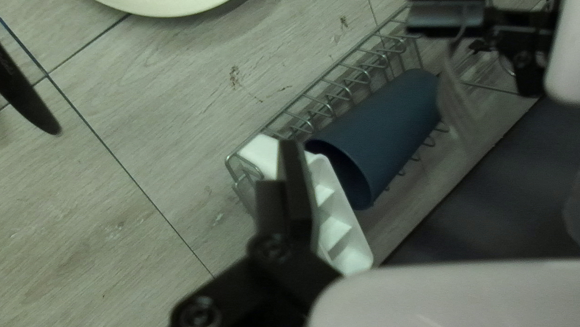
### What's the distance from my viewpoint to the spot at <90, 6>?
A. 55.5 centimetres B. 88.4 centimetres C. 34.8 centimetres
C.

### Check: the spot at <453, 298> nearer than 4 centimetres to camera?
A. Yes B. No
B.

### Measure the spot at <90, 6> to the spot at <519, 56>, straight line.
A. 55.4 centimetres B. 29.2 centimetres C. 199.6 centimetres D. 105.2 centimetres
B.

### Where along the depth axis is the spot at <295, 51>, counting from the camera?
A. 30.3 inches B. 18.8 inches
B.

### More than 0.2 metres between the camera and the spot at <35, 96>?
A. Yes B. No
A.

